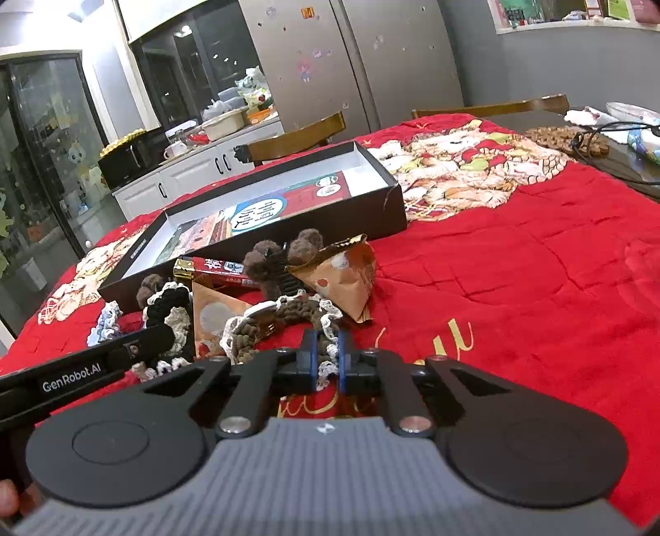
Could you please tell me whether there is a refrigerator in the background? Yes, there is.
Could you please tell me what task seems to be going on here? Sorting hair scrunchies and small packets
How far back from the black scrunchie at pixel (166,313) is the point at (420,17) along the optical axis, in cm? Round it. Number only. 87
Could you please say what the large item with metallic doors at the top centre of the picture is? A refrigerator
